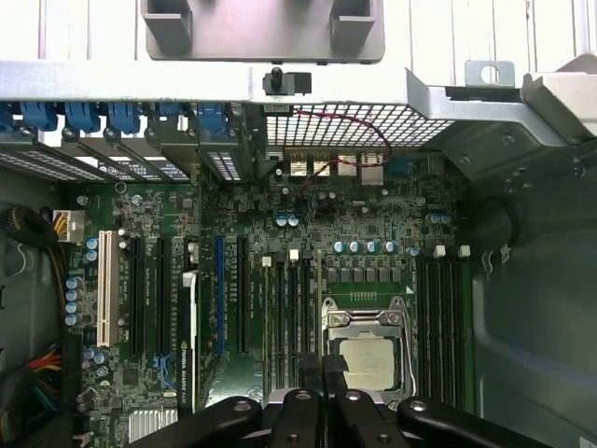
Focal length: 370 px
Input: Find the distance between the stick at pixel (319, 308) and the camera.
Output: 293 millimeters
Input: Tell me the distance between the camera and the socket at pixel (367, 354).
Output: 287 millimeters
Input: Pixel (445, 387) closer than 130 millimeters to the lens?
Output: nope
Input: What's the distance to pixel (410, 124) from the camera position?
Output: 220 millimeters
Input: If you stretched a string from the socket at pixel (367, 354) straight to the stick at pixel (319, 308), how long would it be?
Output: 51 millimeters
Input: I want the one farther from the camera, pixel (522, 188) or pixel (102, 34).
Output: pixel (102, 34)
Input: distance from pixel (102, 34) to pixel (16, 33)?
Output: 70 millimeters
